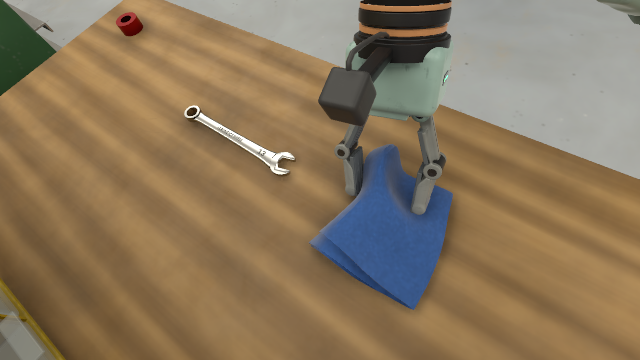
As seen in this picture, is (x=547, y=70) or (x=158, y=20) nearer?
(x=158, y=20)

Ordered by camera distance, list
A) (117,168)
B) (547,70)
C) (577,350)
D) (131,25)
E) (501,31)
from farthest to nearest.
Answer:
(501,31)
(547,70)
(131,25)
(117,168)
(577,350)

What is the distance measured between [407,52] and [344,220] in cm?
14.8

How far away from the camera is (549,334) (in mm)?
260

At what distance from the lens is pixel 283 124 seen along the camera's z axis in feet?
1.312

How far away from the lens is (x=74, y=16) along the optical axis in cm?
229.4

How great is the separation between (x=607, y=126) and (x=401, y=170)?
1464 millimetres

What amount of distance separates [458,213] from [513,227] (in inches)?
1.90

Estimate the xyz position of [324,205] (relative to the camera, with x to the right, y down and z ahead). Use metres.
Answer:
(0.005, 0.026, 0.341)

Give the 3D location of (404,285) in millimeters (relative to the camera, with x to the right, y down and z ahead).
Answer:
(73, 91, 284)

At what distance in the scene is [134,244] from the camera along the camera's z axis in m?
0.352

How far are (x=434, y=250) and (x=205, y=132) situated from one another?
0.299m

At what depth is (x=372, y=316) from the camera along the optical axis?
0.934 ft

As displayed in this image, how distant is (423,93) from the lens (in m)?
0.231

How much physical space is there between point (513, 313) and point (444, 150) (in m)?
0.165

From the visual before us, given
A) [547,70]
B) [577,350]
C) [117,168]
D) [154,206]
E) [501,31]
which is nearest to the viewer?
[577,350]

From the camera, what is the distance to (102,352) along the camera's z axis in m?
0.304

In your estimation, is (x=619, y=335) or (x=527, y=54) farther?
(x=527, y=54)

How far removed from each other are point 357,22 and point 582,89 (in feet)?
3.673

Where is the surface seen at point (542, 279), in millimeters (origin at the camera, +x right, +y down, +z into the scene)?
(189, 84, 279)

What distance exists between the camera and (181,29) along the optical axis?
0.522m

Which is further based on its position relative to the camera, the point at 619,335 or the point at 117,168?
the point at 117,168

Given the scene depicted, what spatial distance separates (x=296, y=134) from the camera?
0.390 m
